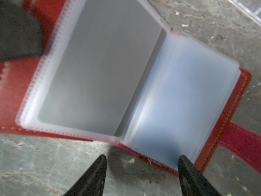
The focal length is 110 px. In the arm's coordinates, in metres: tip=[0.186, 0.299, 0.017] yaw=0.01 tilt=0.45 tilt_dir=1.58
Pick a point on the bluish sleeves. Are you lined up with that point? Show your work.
Bluish sleeves: at (180, 100)
Going straight down, the gripper lands at: (141, 155)
Error right in the image ≈ 0.031 m
Error up in the image ≈ 0.048 m
Image right, in the arm's axes = (cos(yaw), sin(yaw)) = (cos(0.01), sin(0.01)) = (1.000, 0.010)
Image up, in the arm's axes = (-sin(yaw), cos(yaw)) = (-0.010, 1.000)
Move = error right · image right + error up · image up = 0.031 · (1.000, 0.010) + 0.048 · (-0.010, 1.000) = (0.031, 0.048) m
Goal = tip + move = (0.186, 0.299) + (0.031, 0.048) = (0.217, 0.347) m
Distance to move = √(0.031² + 0.048²) = 0.057 m
Lined up (within 0.02 m)? 0.057 ≥ 0.02, so no
